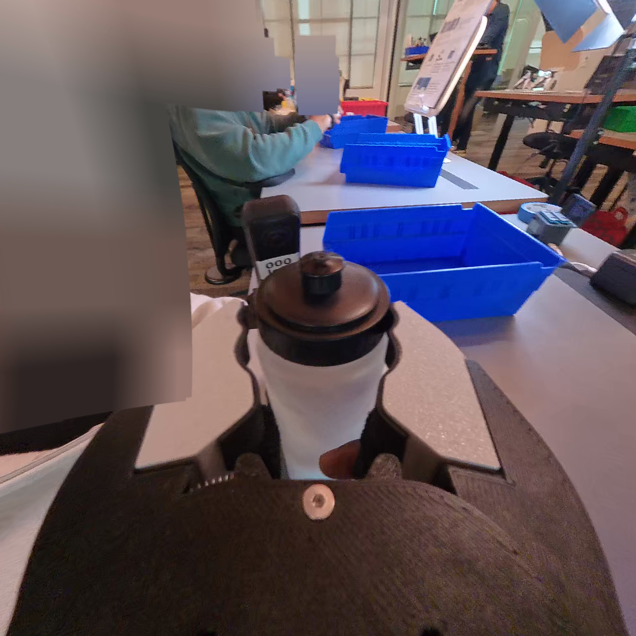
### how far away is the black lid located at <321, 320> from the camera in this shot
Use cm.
11

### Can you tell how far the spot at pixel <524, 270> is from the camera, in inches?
13

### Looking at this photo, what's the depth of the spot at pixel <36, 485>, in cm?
14

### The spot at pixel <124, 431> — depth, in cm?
7

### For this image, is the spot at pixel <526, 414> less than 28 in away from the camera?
yes

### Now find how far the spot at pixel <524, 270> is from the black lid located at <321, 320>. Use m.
0.36

